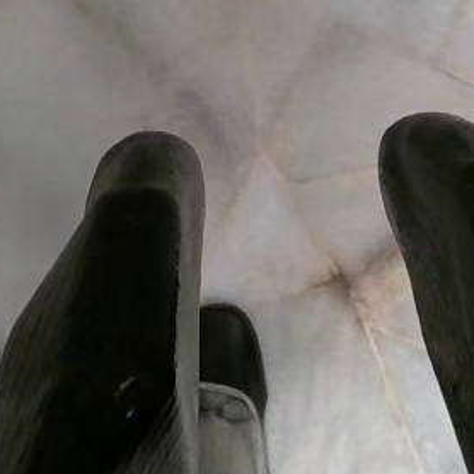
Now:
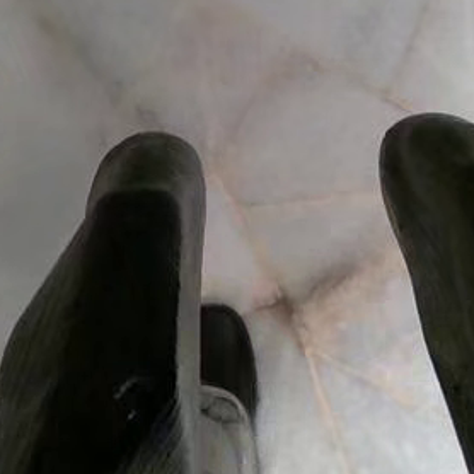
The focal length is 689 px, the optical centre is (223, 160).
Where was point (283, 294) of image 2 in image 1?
[339, 269]
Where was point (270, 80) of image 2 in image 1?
[314, 54]
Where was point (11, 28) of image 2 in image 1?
[47, 13]
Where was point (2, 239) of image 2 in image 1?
[51, 228]
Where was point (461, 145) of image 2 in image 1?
on the gripper
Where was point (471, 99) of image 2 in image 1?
out of view
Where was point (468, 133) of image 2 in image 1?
on the gripper
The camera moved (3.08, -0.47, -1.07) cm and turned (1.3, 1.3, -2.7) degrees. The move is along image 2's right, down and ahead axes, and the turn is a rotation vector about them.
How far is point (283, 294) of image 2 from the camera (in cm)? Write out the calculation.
In image 1: (339, 269)
Lens distortion: small
Corrected for the turn = (339, 269) rotated by (-1.3, -1.3, 2.7) degrees = (318, 290)
Shift in x = 318 - 283 = 35 px
Pixels from centre = 318 - 223 = 95 px
Depth = (focal length × move right - pixels from centre × move ahead) / shift = (689 × 3.08 - 95 × (-1.07)) / 35 = (2122.12 - (-101.65)) / 35 = 2223.77 / 35 = 63.5 cm
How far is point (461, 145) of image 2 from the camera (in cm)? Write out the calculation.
In image 1: it moves with the camera, so can't triangulate
Estimated depth ≈ 8.6 cm
